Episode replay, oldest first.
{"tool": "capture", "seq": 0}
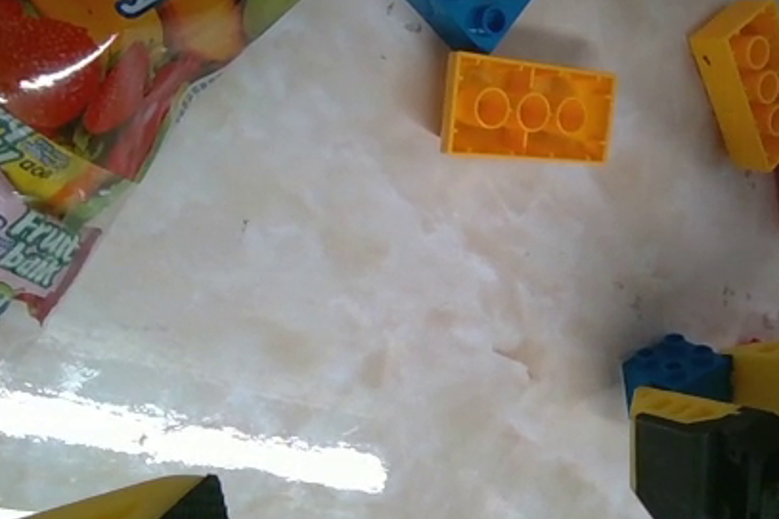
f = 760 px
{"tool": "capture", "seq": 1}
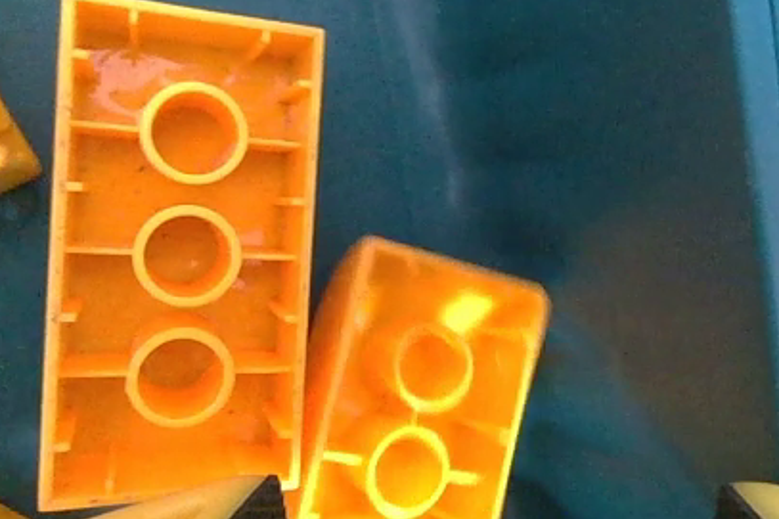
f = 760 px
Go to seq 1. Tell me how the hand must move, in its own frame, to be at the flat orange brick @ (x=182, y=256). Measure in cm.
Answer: 4.2 left, 2.7 up, 1.8 forward
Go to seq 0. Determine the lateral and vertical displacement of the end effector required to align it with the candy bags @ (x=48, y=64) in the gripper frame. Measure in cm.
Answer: 9.0 left, 3.9 up
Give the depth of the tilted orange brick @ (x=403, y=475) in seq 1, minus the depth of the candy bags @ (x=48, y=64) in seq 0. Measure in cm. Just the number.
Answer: -3.6
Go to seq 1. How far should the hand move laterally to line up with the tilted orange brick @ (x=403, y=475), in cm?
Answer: 1.4 left
